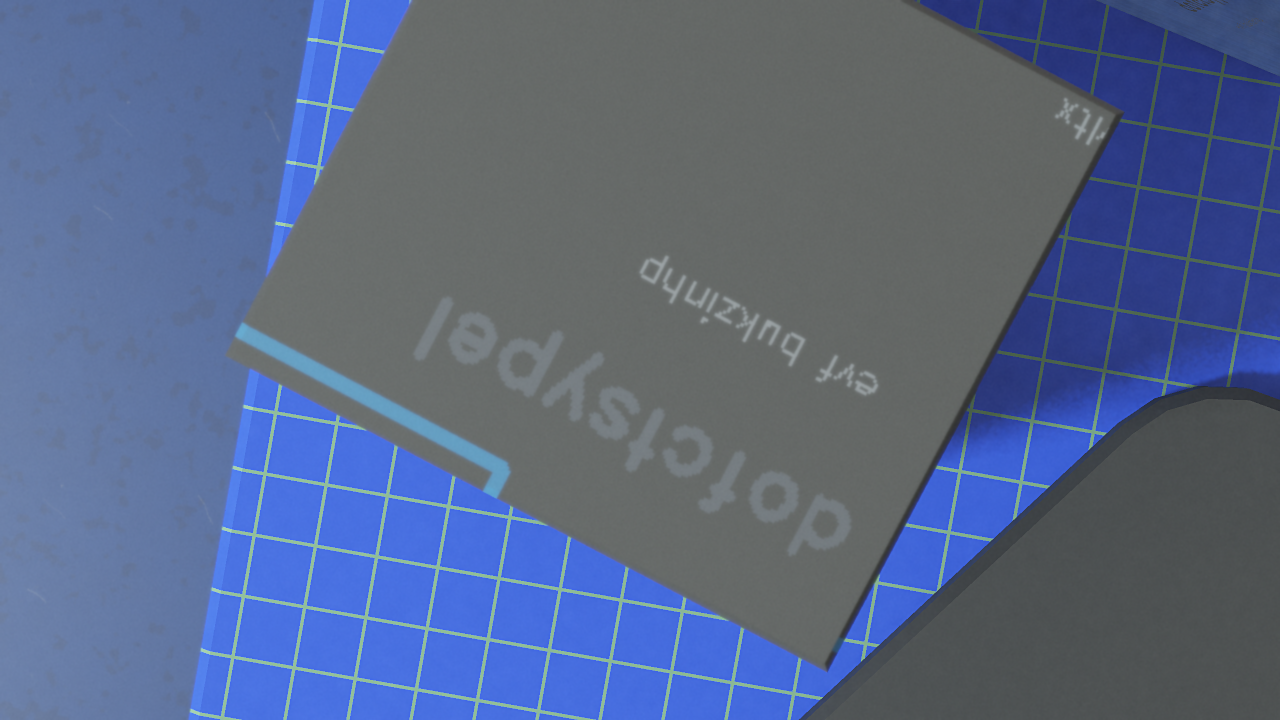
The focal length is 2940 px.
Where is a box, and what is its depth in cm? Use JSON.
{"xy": [682, 274], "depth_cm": 30.6}
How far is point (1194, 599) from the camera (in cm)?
51.8
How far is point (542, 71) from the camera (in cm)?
30.5
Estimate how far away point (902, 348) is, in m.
0.306
